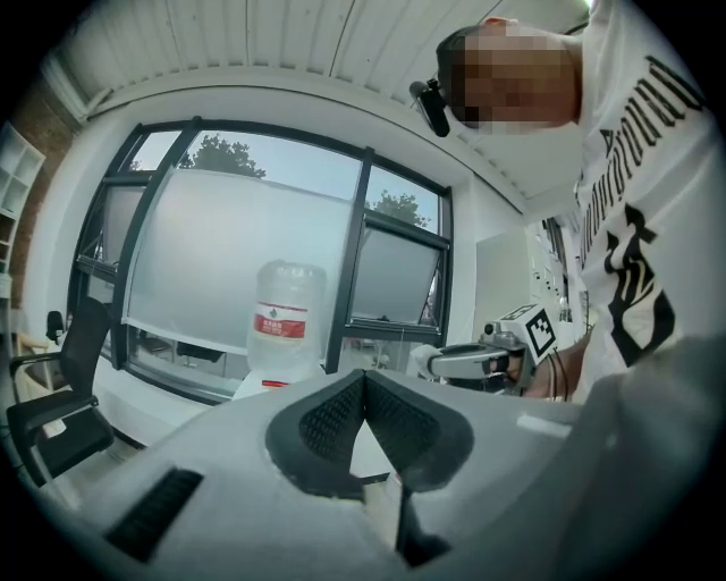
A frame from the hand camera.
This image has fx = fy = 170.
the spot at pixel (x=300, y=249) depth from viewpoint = 44.3 inches
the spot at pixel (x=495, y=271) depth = 41.1 inches
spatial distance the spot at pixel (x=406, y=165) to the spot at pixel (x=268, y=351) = 72.9 inches
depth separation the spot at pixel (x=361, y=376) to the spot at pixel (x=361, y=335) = 41.4 inches
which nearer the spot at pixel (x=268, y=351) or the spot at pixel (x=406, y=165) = the spot at pixel (x=268, y=351)
